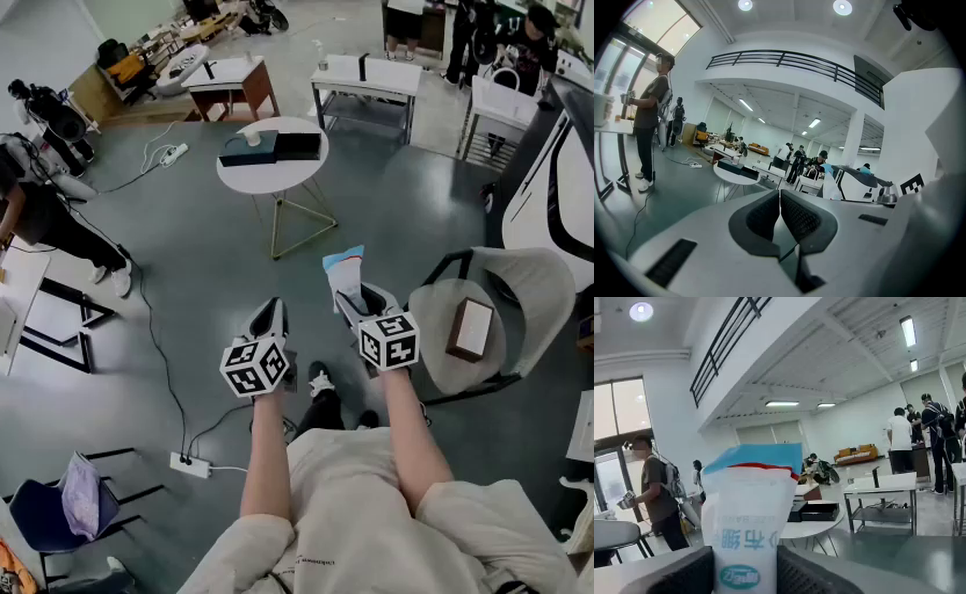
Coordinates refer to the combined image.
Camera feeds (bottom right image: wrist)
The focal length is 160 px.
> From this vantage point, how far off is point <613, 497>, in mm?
Approx. 2759 millimeters
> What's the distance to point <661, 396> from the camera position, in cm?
Approx. 399.1 centimeters
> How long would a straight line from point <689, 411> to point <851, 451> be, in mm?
Approx. 6600 millimeters
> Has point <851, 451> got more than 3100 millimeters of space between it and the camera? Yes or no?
Yes
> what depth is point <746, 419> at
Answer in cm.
Approx. 582.7 centimeters
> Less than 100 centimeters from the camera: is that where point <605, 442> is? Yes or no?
No
